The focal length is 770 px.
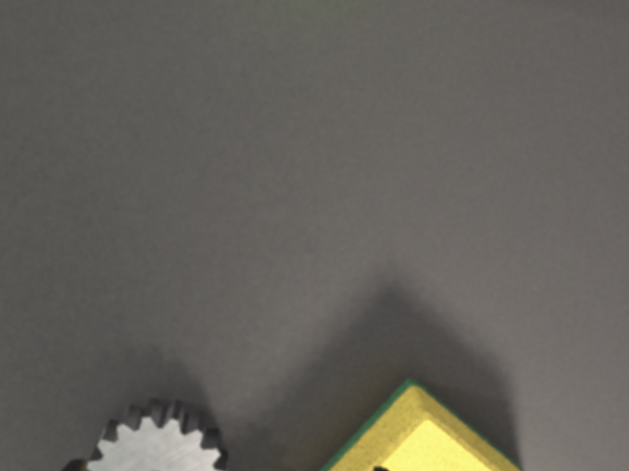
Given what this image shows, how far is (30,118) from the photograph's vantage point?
0.938 ft

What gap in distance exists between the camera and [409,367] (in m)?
0.319

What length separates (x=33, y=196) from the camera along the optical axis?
0.961ft

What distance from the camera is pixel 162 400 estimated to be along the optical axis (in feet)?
1.036

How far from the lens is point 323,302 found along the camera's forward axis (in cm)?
31.0

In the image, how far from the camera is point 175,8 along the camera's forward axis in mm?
280

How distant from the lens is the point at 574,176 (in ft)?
1.000

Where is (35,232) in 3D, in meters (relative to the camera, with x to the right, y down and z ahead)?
(-0.110, -0.001, 0.296)

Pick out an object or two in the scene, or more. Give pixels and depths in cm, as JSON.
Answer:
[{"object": "gear", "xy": [170, 453], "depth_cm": 30.2}]

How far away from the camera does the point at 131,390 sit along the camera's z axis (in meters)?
0.314

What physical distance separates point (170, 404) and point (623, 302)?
0.186 m

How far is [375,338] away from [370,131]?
83 millimetres

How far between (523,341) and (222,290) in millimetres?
122

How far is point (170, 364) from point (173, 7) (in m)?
0.141

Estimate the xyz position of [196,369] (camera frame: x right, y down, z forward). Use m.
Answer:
(-0.048, 0.054, 0.314)
